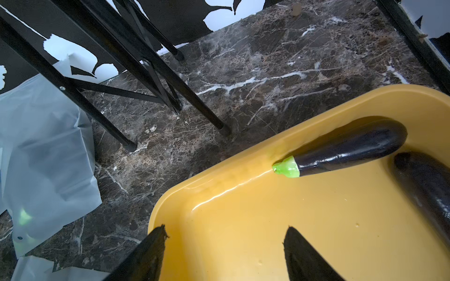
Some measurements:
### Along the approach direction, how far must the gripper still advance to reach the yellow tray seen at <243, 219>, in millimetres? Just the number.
104

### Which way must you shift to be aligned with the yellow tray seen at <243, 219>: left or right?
right

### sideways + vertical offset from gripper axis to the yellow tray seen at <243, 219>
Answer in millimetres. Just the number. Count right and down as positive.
30, 113

